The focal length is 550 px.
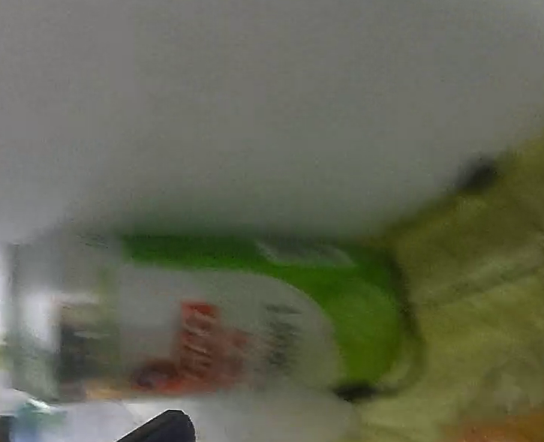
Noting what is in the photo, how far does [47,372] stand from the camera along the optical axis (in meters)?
0.18

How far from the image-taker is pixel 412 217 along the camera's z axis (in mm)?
249

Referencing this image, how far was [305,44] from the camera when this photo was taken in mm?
141

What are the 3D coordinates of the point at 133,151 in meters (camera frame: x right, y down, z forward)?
(-0.043, -0.022, 0.174)

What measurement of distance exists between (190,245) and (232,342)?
39 mm

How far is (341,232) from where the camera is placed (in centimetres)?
25.3

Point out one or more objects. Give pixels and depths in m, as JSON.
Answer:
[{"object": "can", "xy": [239, 318], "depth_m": 0.206}]

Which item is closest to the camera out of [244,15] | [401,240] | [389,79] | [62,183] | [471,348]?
[244,15]

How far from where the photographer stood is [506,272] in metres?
0.20

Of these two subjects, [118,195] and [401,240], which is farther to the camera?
[401,240]

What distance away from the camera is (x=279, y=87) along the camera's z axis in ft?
0.51

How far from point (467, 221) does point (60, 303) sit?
158 millimetres

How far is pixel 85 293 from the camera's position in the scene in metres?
0.18

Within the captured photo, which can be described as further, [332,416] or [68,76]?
[332,416]

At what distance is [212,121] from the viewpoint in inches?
6.57

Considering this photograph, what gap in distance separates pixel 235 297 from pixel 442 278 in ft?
0.29

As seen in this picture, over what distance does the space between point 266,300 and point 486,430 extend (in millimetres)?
100

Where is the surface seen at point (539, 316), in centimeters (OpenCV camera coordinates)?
(9.5, 3.3, 18.5)
